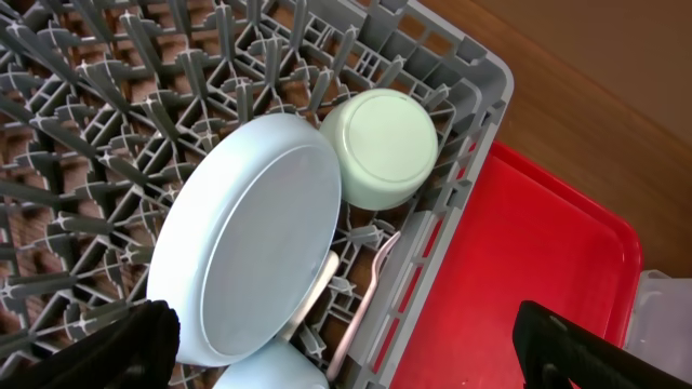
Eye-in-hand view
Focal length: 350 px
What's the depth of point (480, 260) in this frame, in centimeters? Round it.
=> I'd say 42 centimeters.
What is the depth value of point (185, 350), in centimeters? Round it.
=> That's 20 centimeters.
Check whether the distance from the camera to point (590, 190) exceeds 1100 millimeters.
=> no
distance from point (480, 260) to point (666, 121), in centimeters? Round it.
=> About 38 centimeters, straight-line.
